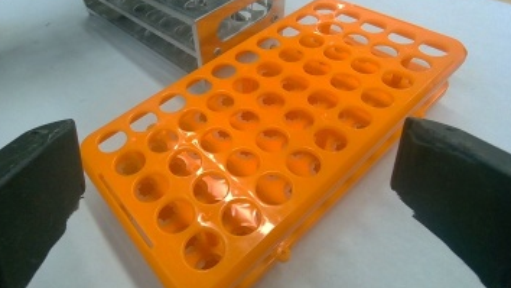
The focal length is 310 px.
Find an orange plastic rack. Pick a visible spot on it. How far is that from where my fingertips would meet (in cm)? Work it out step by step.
Where the fingertips would meet: pixel (239, 155), depth ≈ 11.2 cm
Orange plastic rack: pixel (223, 165), depth ≈ 17.0 cm
Ahead = object depth - fingertip depth = 17.0 - 11.2 = 5.8 cm
Right of the fingertips ≈ -0.4 cm
Down from the fingertips ≈ 1.0 cm
Distance = √(ahead² + right² + down²) = √(5.8² + (-0.4)² + 1.0²) = 5.9 cm
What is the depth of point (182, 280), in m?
0.132
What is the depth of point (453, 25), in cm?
30.6
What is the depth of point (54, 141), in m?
0.076
